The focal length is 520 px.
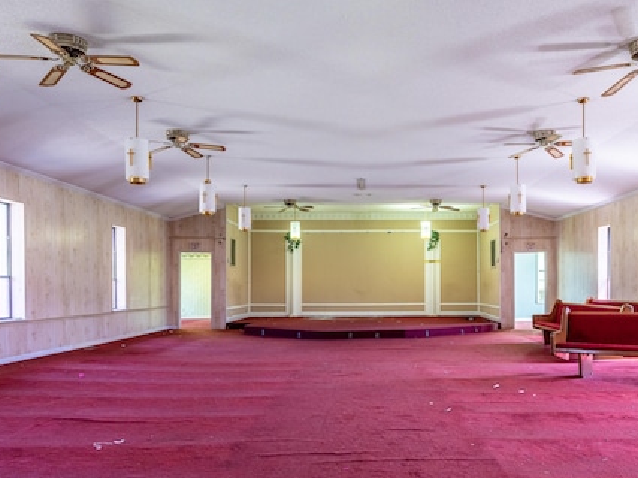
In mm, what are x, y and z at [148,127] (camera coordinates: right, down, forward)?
(-2266, -1492, 7351)

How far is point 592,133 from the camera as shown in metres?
7.12

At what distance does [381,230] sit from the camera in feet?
53.2

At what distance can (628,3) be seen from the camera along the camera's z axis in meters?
3.80

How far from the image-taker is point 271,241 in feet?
53.8

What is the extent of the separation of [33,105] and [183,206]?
23.4 feet

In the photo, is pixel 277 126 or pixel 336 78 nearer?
pixel 336 78

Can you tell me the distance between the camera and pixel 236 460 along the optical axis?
11.8ft

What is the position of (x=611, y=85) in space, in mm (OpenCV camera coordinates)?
(2885, -1512, 4917)

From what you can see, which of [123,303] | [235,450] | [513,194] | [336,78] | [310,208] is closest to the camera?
[235,450]

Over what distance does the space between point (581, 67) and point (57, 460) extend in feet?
18.3

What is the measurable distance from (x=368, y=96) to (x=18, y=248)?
20.6ft

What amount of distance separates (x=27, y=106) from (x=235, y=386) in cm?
408

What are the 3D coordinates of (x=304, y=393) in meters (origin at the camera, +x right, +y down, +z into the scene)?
(-0.16, 1.71, 5.73)

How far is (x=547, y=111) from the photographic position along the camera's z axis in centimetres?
629

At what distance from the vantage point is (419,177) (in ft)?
34.4

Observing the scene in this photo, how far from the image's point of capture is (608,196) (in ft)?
35.3

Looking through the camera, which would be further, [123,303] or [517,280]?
[517,280]

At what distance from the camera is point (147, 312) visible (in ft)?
43.2

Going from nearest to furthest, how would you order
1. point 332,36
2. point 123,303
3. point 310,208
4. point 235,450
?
1. point 235,450
2. point 332,36
3. point 123,303
4. point 310,208

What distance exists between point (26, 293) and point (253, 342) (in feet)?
13.5

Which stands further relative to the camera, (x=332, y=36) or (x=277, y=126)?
(x=277, y=126)

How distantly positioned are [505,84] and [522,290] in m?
12.9
